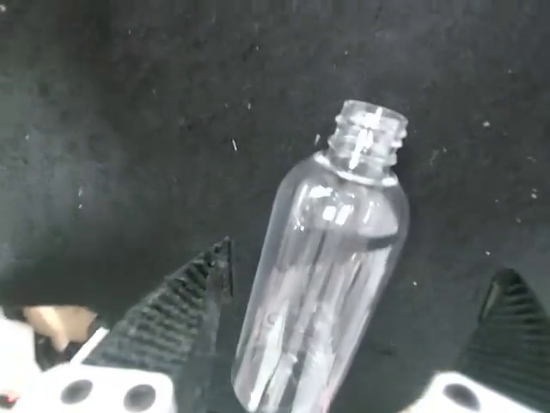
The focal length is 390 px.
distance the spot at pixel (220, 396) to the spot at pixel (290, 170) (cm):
12.0
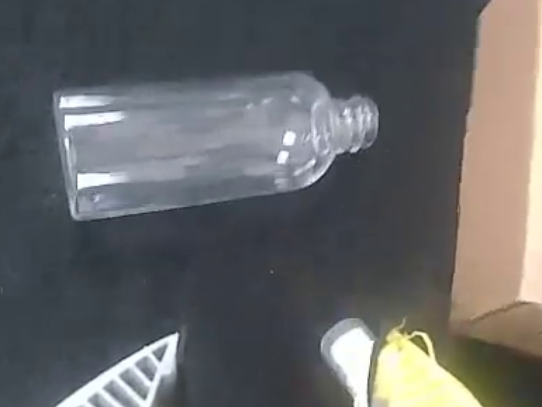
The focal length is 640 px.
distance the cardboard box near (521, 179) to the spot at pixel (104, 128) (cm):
14.1
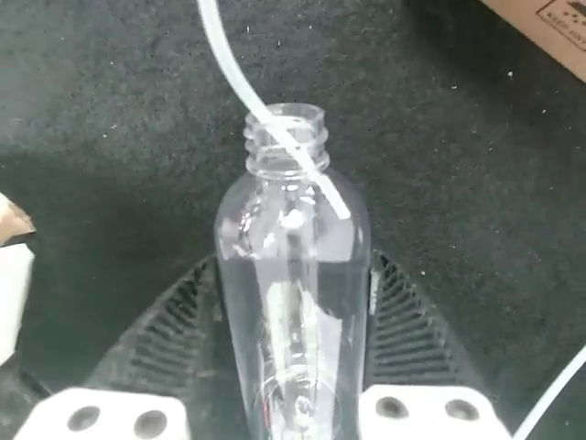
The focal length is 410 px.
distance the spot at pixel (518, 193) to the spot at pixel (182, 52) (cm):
15.0
